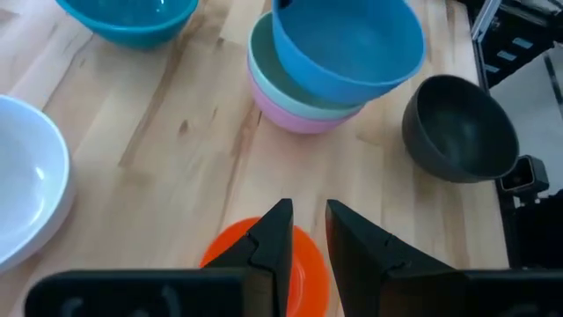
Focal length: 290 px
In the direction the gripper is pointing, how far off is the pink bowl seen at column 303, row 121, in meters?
0.20 meters
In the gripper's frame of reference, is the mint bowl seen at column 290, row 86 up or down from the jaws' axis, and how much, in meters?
up by 0.03 meters
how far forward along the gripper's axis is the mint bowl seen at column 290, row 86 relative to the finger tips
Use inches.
8 inches
